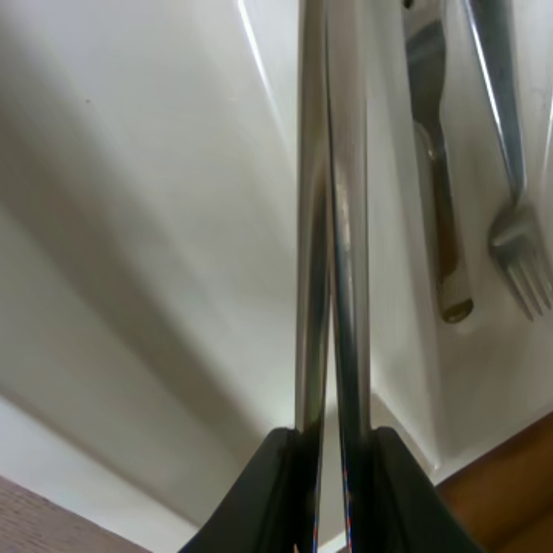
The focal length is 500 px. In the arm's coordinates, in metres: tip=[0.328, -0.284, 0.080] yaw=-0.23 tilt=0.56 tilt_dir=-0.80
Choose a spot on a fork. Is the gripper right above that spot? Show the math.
Fork: pixel (515, 243)
Going straight down, the gripper lands at: (203, 216)
Error right in the image ≈ 0.134 m
Error up in the image ≈ -0.053 m
Image right, in the arm's axes = (cos(yaw), sin(yaw)) = (cos(-0.23), sin(-0.23)) = (0.974, -0.228)
Image up, in the arm's axes = (-sin(yaw), cos(yaw)) = (0.228, 0.974)
Move = error right × image right + error up × image up = 0.134 × (0.974, -0.228) + (-0.053) × (0.228, 0.974) = (0.118, -0.082) m
Target = tip + move = (0.328, -0.284) + (0.118, -0.082) = (0.446, -0.366) m
Distance to move = √(0.118² + (-0.082)²) = 0.144 m
Lined up (within 0.02 m)? 0.144 ≥ 0.02, so no
